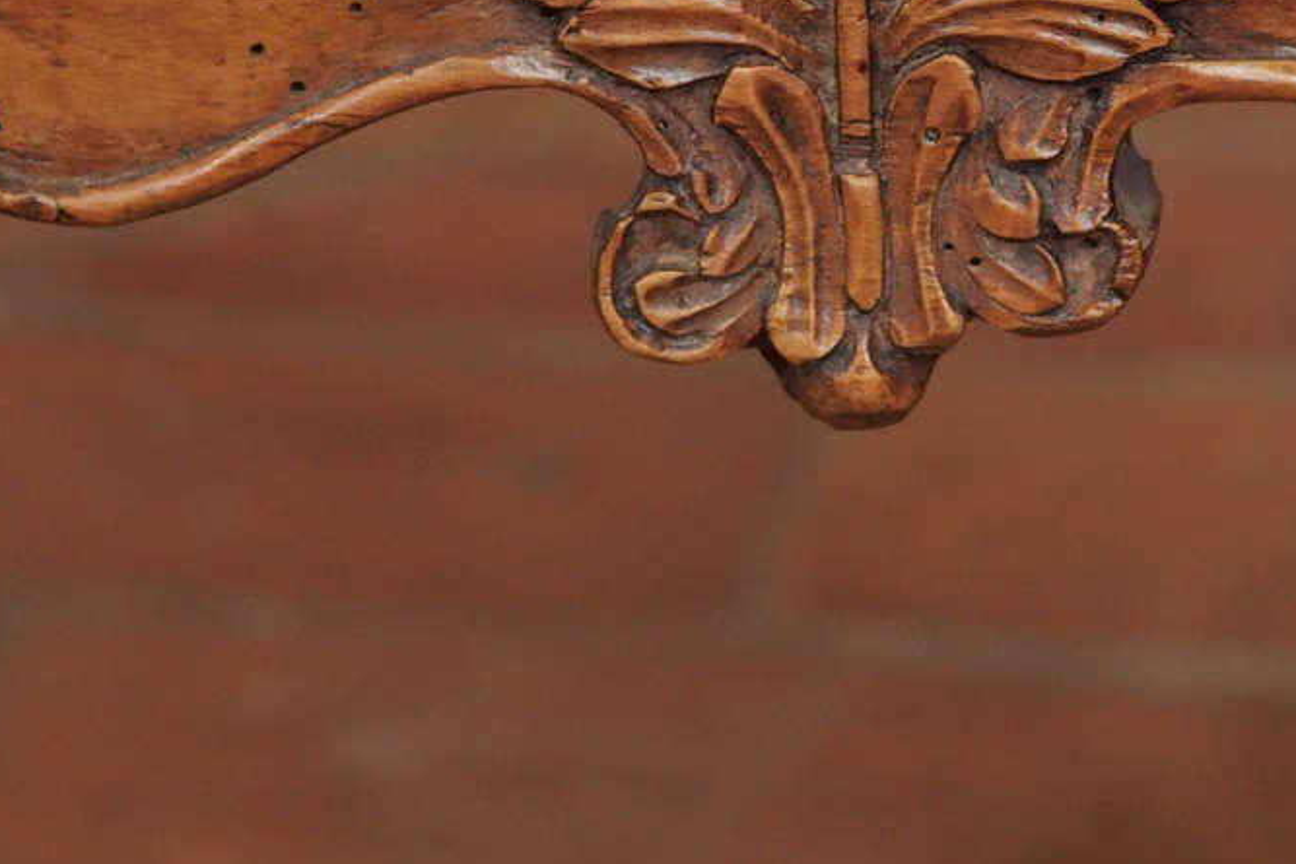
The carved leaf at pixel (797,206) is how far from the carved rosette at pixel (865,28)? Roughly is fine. 2 centimeters
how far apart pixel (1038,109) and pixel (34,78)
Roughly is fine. 12 centimeters
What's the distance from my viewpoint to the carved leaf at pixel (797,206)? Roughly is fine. 54 centimeters
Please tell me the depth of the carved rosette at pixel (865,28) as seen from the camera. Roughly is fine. 54 centimeters
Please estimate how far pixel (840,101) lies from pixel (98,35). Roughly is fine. 9 centimeters
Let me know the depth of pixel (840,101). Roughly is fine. 54 centimeters
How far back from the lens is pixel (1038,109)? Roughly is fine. 54 centimeters
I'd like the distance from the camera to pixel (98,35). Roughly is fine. 54 centimeters
